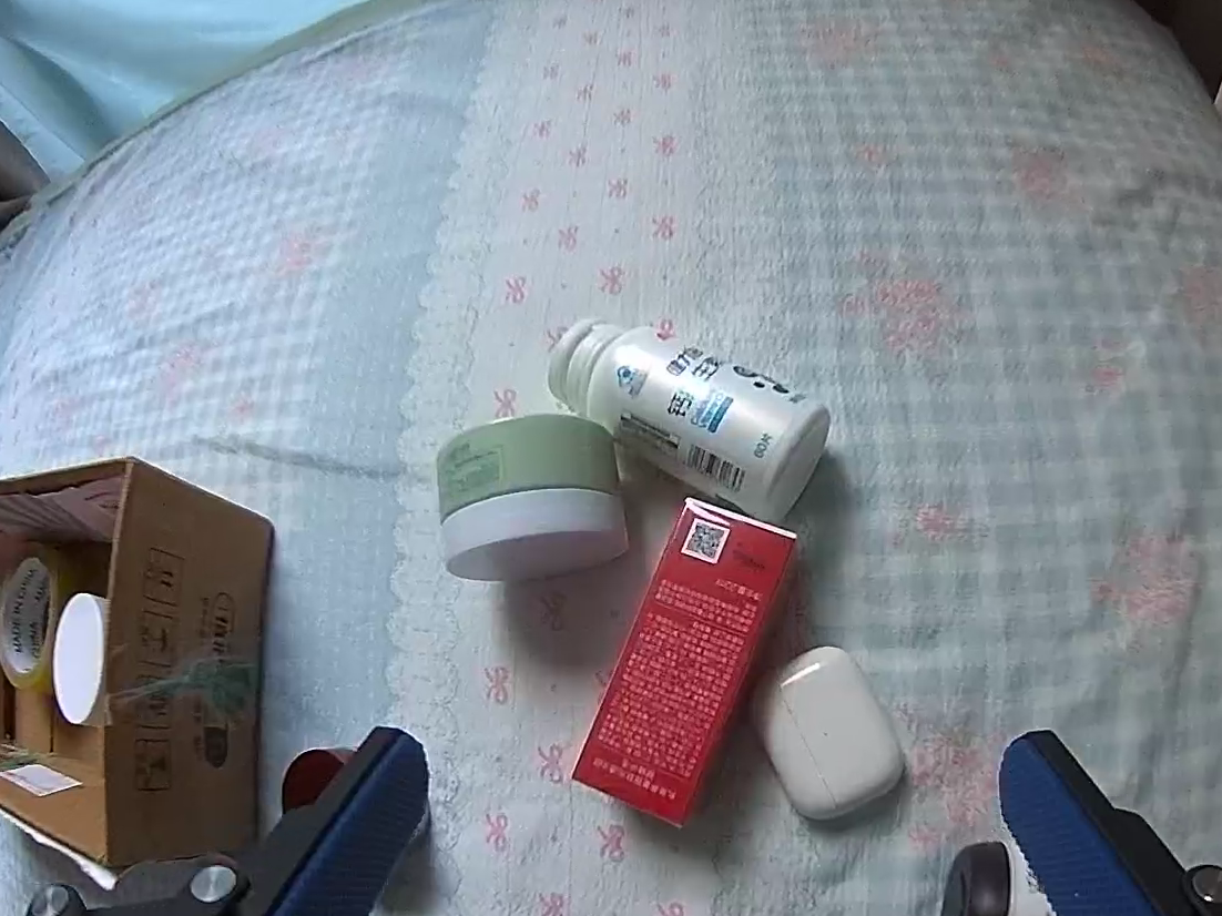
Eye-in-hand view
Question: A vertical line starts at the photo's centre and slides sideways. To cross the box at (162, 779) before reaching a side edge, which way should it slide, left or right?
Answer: Left.

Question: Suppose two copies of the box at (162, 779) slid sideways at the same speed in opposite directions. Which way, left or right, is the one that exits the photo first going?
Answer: Left.

